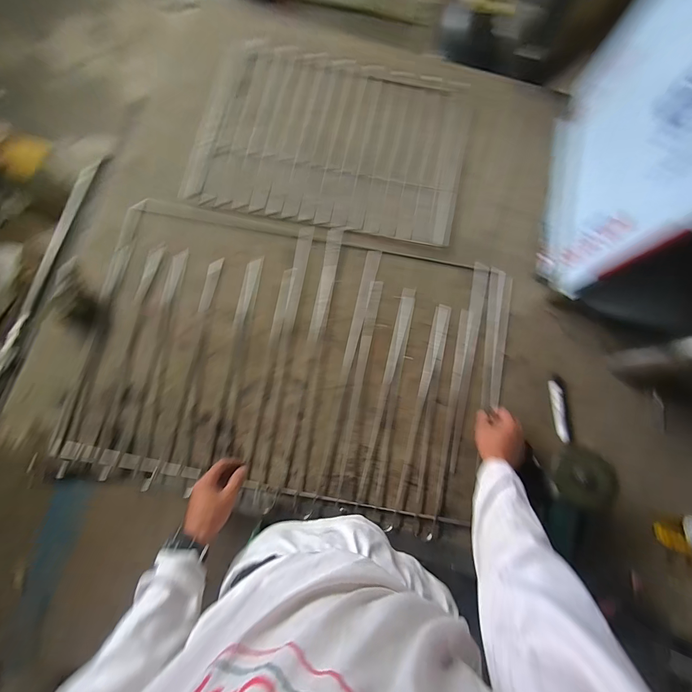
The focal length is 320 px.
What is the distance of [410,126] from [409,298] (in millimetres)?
463

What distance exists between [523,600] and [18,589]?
1.870 m

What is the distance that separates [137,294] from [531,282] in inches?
35.39

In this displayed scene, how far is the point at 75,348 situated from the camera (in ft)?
2.216

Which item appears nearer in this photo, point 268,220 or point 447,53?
point 268,220

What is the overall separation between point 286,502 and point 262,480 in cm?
6.4

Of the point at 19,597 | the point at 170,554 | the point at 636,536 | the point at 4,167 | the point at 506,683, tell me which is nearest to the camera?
the point at 506,683

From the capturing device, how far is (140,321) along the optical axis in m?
0.689

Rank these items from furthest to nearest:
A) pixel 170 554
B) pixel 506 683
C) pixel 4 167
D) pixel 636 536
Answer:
pixel 4 167
pixel 636 536
pixel 170 554
pixel 506 683

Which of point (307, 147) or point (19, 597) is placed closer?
point (307, 147)

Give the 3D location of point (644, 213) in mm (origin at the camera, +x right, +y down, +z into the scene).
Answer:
(498, -221, 528)

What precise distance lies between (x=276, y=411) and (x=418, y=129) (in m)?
0.781

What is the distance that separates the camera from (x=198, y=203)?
29.53 inches

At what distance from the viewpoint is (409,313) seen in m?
0.716

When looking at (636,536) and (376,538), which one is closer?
(376,538)

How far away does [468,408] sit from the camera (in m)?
0.681

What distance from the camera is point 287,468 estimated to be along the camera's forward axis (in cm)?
64.5

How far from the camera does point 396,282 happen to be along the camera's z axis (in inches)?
28.60

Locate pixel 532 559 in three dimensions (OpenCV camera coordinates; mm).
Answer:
(222, 255, 377)

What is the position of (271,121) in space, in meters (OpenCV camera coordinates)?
(-0.191, -0.574, 0.810)

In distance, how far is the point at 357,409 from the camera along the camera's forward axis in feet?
2.197

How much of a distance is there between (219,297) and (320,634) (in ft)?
2.057

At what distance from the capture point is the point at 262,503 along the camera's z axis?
62.7cm
